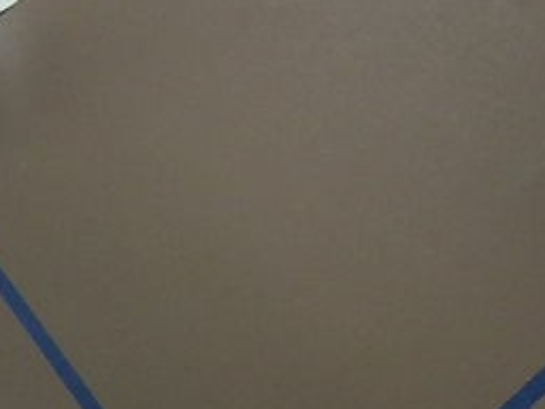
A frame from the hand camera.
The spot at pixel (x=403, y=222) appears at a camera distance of 21.1 in.
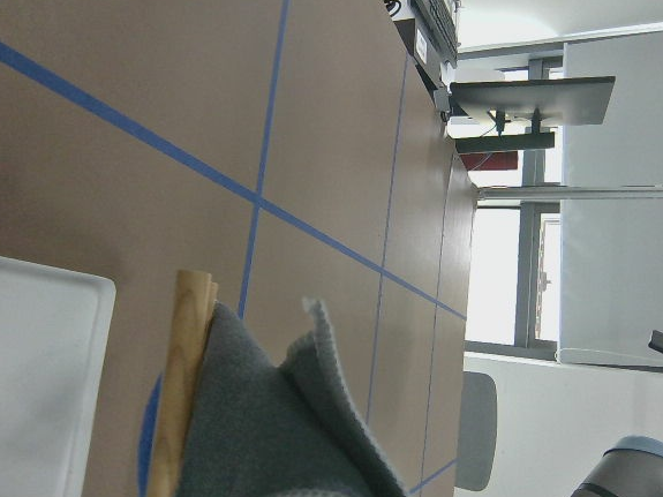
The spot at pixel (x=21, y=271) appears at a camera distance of 11.9 in.
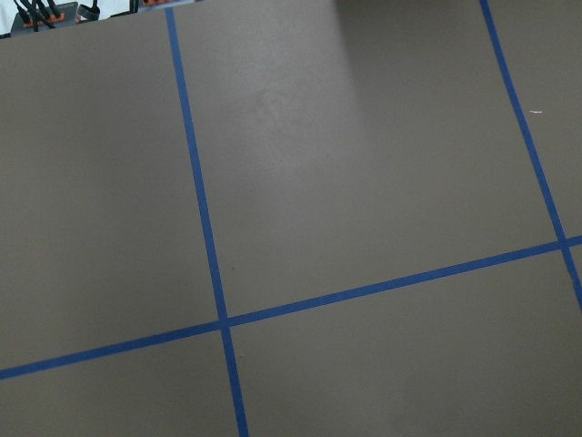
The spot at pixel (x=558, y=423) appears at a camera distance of 17.8 in.
